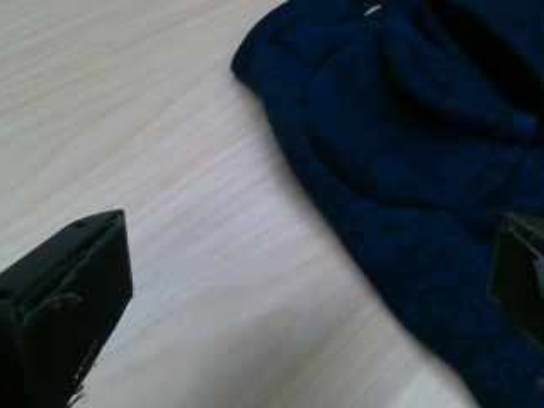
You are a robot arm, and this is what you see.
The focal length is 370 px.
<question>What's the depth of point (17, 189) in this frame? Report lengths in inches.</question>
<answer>About 6.5 in</answer>
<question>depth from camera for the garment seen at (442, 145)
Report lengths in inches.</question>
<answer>About 6.3 in</answer>
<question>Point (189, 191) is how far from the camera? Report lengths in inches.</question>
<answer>About 6.6 in</answer>
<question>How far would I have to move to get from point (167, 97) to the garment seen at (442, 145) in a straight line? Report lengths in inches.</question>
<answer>About 5.4 in</answer>
